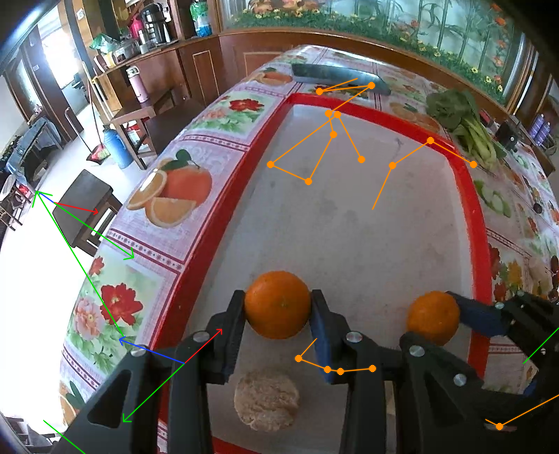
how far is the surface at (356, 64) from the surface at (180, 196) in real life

approximately 44.7cm

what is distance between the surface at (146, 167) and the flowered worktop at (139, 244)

approximately 142.9cm

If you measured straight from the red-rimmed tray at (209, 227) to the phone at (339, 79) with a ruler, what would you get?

approximately 31.0cm

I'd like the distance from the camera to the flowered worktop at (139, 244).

approximately 14.1cm

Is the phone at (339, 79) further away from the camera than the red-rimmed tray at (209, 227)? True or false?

true

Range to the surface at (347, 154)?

approximately 18.3cm

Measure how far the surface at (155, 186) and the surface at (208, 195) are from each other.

approximately 5.4cm

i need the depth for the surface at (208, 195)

approximately 16.1cm

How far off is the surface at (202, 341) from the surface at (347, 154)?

approximately 18.8cm

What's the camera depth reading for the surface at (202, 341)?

approximately 7.4cm

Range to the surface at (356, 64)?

approximately 31.6cm

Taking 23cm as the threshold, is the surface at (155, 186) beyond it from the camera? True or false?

false

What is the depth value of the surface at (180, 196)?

approximately 15.9cm

